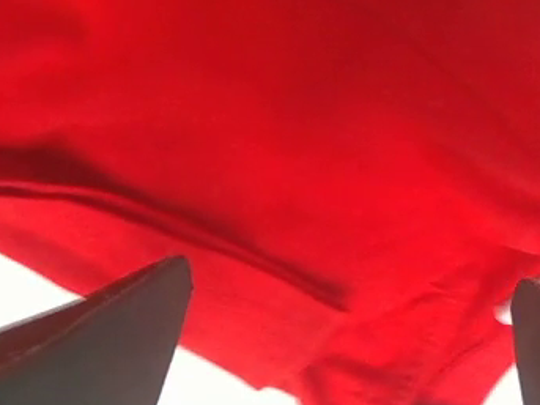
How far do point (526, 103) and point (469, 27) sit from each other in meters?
0.031

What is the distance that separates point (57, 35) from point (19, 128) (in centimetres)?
3.4

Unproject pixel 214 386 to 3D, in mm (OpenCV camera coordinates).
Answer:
(-22, 78, 272)

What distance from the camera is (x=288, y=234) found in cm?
22.3

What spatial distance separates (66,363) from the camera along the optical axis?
92 mm

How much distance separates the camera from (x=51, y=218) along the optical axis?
0.218m

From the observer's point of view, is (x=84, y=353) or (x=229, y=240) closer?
(x=84, y=353)

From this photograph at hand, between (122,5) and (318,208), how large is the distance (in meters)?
0.090

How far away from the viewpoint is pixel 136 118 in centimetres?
19.7

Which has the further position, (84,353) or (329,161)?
(329,161)

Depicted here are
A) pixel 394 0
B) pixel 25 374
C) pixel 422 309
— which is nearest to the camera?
pixel 25 374

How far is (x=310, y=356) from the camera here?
0.823 feet

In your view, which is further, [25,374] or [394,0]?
[394,0]

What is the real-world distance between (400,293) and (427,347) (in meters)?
0.033

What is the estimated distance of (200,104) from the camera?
19.4cm

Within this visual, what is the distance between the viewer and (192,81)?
18.9cm

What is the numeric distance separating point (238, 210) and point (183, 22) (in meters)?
0.068

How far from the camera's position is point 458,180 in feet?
0.668

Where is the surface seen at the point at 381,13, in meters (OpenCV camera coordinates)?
(0.033, -0.055, 0.176)

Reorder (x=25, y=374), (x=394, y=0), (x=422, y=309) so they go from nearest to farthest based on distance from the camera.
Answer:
(x=25, y=374)
(x=394, y=0)
(x=422, y=309)

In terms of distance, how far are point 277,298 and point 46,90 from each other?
105 mm

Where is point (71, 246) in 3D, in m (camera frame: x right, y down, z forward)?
(-0.067, 0.015, 0.226)

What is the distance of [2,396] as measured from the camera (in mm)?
78
